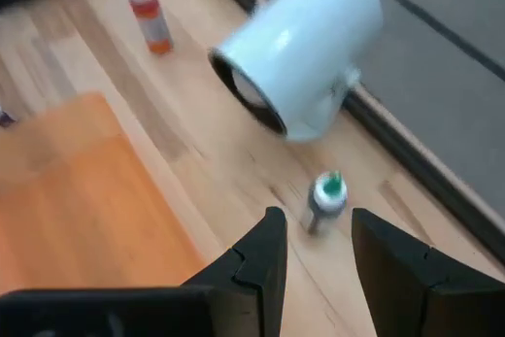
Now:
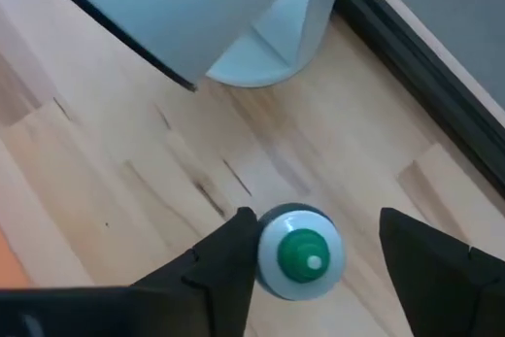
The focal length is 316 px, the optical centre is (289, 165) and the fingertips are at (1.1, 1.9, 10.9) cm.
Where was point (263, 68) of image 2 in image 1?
[306, 134]
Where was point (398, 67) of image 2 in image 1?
[375, 133]
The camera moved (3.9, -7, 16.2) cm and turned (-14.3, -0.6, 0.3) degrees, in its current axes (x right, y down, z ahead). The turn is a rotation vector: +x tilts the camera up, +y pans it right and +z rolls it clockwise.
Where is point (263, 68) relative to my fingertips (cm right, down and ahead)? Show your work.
In image 1: (306, 134)
Lens distortion: small
Without the rotation = (306, 134) rotated by (14.3, 0.6, -0.3) degrees = (310, 50)
Parallax in x = 310 − 263 = 47 px
Pixels from centre = 310 − 289 = 21 px
Depth = (focal length × move right − pixels from centre × move ahead) / parallax = (316 × 3.9 − 21 × 16.2) / 47 = (1232.4 − 340.2) / 47 = 892.2 / 47 = 19.0 cm
Right of the camera = (x − centre x) × depth / focal length = (263 − 289) × 19.0 / 316 = -1.6 cm
Down from the camera = (y − centre y) × depth / focal length = (68 − 165) × 19.0 / 316 = -5.8 cm
Offset = (right, down, depth) − fingertips = (-1.6, -5.8, 19.0) − (1.1, 1.9, 10.9) = (-2.7, -7.7, 8.1) cm
Between the fingers? no
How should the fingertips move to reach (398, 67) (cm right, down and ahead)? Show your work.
In image 1: (375, 133)
Lens distortion: small, but there's too little parallax to triangulate reliably
Depth ≈ 20.0 cm
Right of the camera = (x − centre x) × depth / focal length = (398 − 289) × 20.0 / 316 = 6.9 cm
Down from the camera = (y − centre y) × depth / focal length = (67 − 165) × 20.0 / 316 = -6.2 cm
Offset = (right, down, depth) − fingertips = (6.9, -6.2, 20.0) − (1.1, 1.9, 10.9) = (5.8, -8.1, 9.1) cm
Between the fingers? no
